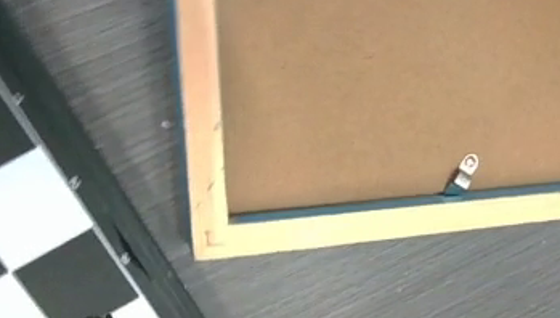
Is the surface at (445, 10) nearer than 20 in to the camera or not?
yes
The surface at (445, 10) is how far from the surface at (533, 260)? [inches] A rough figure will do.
5 in
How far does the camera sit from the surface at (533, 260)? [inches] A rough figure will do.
14 in
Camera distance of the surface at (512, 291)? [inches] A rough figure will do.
14 in
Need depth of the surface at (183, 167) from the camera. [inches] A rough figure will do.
12 in
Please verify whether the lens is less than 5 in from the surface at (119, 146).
no
